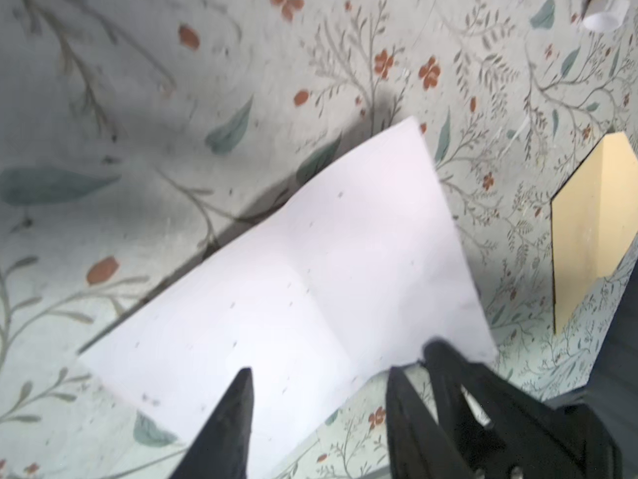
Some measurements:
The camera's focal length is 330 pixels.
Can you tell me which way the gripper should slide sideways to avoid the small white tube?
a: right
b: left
b
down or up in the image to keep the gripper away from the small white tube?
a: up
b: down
b
